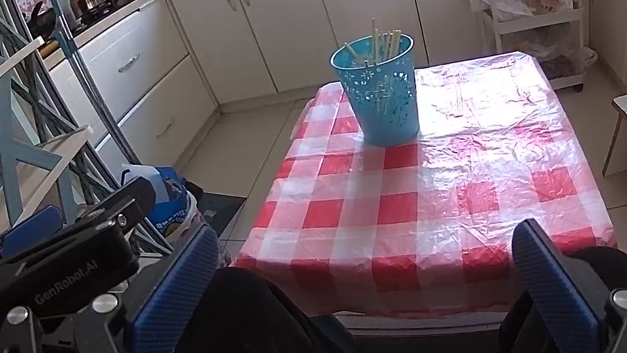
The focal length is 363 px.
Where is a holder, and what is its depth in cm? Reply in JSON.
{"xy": [380, 93], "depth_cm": 55.2}
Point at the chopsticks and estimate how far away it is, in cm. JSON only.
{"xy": [383, 44], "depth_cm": 62.2}
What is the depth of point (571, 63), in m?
1.21
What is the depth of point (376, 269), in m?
0.42
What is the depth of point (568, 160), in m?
0.46
